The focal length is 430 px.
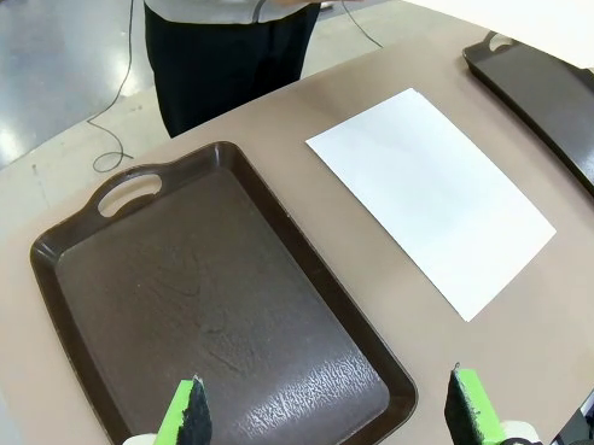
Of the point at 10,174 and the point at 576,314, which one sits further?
the point at 10,174

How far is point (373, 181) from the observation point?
56.2 cm

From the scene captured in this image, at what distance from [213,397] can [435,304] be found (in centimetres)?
27.3

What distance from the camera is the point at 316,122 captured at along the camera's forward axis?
604mm

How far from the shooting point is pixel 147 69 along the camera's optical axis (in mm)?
1941

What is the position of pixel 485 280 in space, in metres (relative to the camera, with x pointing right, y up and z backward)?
(0.237, -0.070, -0.507)

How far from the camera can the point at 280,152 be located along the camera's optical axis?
57.2cm

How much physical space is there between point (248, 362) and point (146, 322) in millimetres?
120

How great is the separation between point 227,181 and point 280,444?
12.49 inches

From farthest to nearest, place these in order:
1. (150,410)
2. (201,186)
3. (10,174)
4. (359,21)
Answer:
1. (359,21)
2. (10,174)
3. (201,186)
4. (150,410)

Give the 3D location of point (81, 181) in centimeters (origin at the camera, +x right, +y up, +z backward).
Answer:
(-87.4, 18.2, -162.1)

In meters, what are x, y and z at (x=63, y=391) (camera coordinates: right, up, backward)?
(-0.258, -0.176, -0.402)

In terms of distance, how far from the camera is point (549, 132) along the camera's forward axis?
0.65 metres

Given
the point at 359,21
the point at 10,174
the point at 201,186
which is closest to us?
the point at 201,186

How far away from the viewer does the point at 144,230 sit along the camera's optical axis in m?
0.50

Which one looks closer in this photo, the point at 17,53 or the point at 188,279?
the point at 188,279

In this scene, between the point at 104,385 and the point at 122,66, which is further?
the point at 122,66

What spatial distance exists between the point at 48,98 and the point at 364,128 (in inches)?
73.24

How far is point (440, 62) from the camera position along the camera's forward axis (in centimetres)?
70.4

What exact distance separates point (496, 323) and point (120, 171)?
501mm

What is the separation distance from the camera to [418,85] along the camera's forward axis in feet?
2.19

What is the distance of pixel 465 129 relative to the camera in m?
0.63

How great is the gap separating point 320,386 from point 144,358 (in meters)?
0.19
